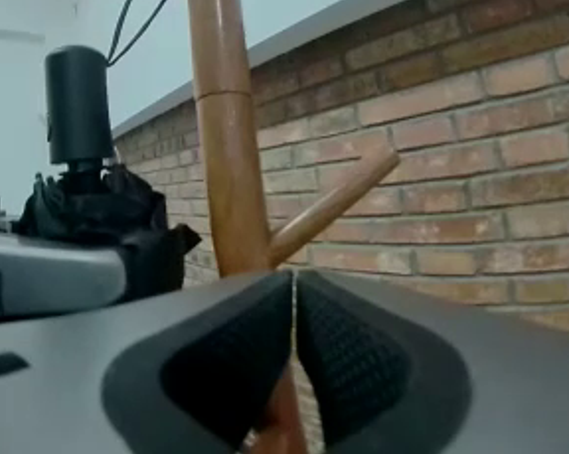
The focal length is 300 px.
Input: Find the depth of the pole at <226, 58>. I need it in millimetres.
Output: 138
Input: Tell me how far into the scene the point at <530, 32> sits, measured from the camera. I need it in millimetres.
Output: 309
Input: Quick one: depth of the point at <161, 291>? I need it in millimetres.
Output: 148
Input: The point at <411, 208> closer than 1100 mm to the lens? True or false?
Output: True
